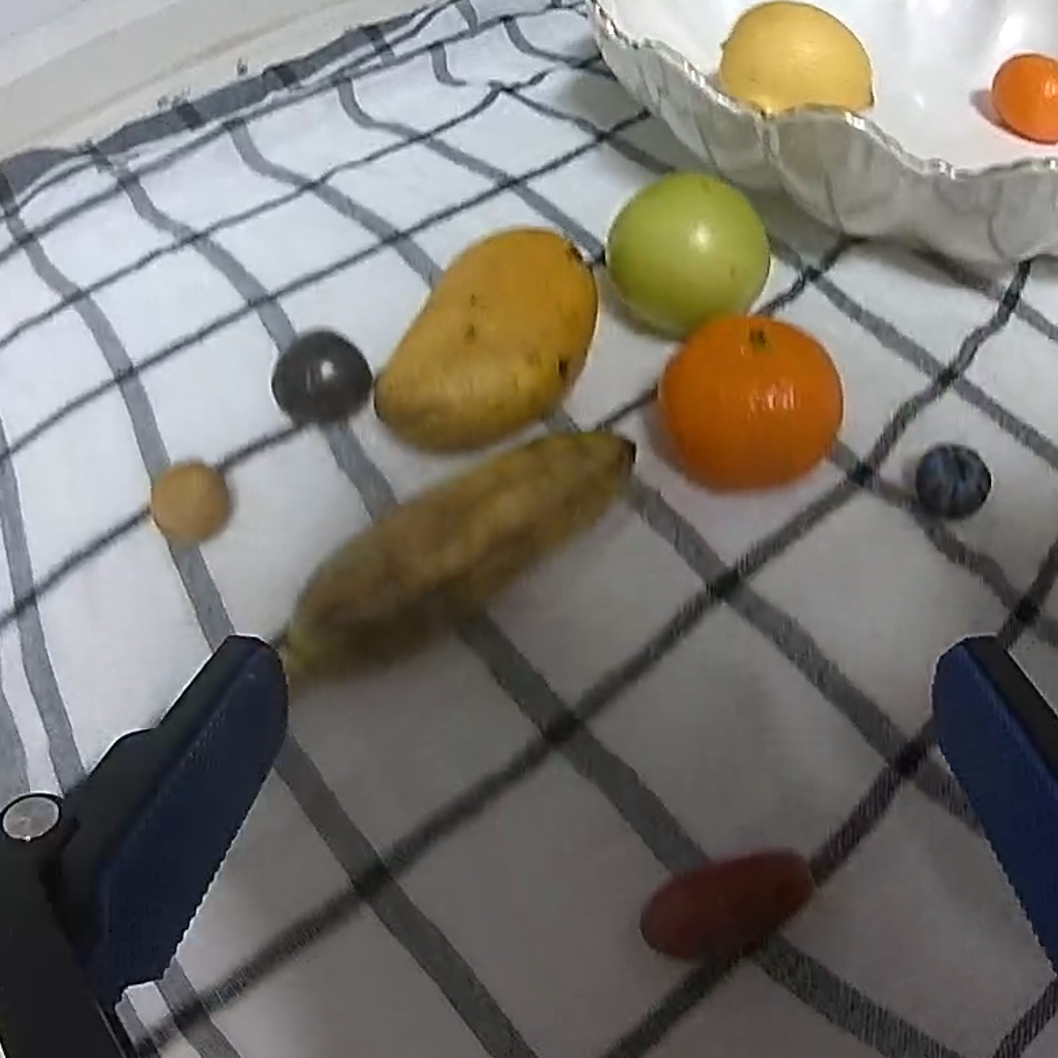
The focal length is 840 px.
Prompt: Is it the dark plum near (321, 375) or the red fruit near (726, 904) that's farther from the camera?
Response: The dark plum

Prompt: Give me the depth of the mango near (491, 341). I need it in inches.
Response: 8.4 inches

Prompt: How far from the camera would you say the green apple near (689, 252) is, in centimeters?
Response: 23.2 centimeters

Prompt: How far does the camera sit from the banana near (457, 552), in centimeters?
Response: 17.9 centimeters

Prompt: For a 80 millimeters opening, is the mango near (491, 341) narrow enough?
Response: Yep

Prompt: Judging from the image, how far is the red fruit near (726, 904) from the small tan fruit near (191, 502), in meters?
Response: 0.159 meters

